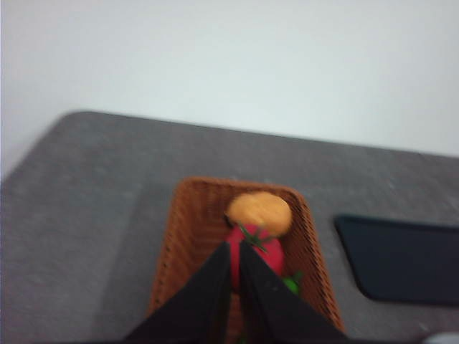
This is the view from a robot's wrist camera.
hand lateral shift for the basket near (190, 237) (mm; count right as positive): -62
end effector approach distance the basket near (190, 237) (mm): 281
